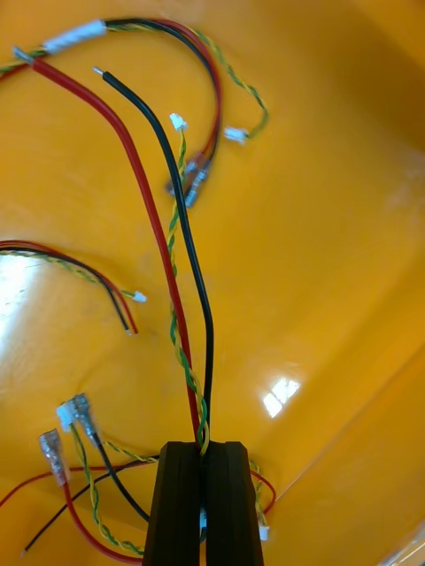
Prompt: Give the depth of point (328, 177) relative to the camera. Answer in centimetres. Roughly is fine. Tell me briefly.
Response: I'd estimate 16 centimetres.

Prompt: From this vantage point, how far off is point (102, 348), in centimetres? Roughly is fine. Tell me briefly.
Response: I'd say 18 centimetres.

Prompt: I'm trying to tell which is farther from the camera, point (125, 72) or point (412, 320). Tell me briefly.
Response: I think point (412, 320).

